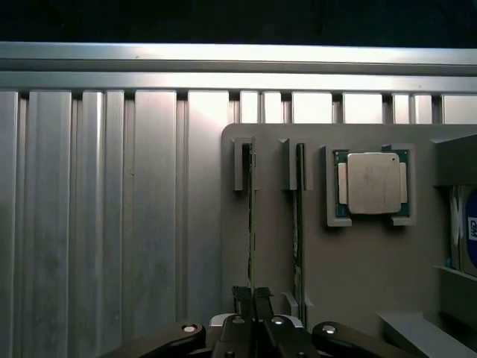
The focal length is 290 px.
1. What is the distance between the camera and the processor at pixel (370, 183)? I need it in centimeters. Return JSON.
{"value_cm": 20.2}
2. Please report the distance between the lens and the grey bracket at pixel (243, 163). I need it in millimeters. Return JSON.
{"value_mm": 198}
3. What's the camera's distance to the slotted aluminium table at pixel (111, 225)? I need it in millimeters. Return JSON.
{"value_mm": 218}
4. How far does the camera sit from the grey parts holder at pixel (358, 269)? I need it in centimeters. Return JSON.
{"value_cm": 21.3}
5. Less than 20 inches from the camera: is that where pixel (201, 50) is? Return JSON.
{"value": true}
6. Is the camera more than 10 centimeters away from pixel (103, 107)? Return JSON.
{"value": true}
